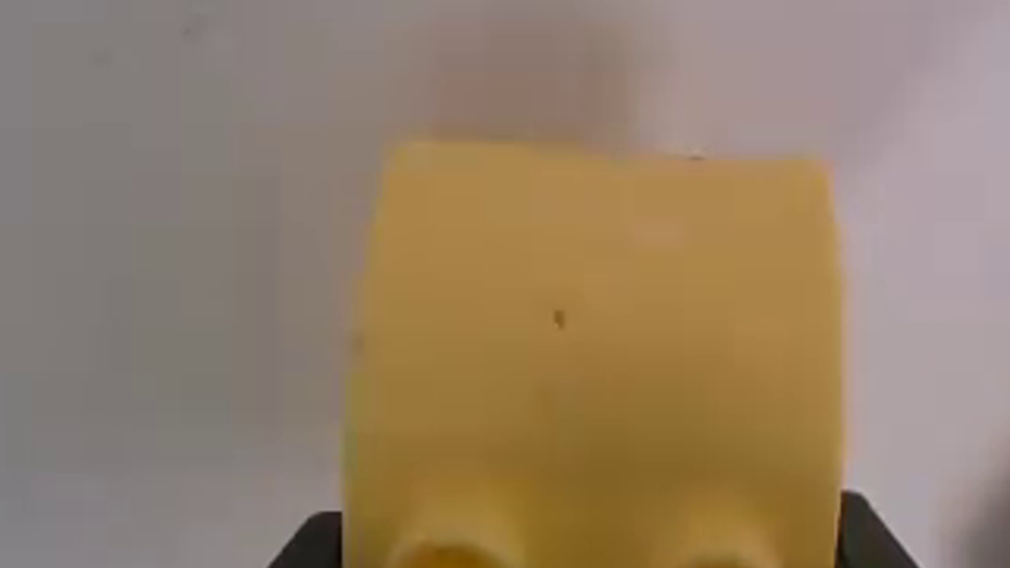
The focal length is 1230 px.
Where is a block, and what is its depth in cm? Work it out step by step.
Pixel: (591, 403)
Endpoints: (346, 509), (835, 509)
Size in pixels = 835 - 346 = 489 px
Actual size ≈ 3.1 cm
Distance = focal length * actual size / size in pixels = 1230 * 3.1 / 489 = 7.8 cm
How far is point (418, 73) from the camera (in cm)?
10.4
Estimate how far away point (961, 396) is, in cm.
14.4
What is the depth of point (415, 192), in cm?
8.8
